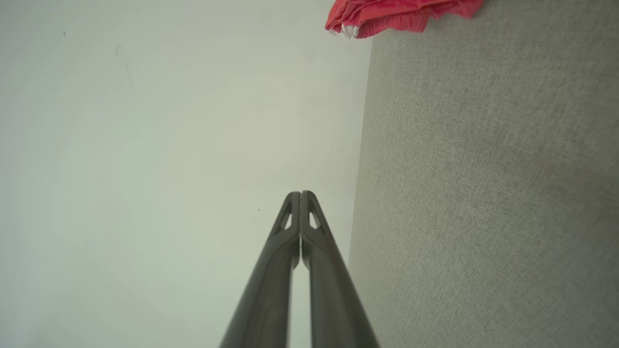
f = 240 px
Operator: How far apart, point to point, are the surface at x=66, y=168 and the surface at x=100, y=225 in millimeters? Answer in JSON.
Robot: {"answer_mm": 137}
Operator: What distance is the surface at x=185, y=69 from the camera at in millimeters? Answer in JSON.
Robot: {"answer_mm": 431}
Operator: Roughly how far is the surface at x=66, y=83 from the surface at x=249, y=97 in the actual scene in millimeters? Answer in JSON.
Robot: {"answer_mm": 342}
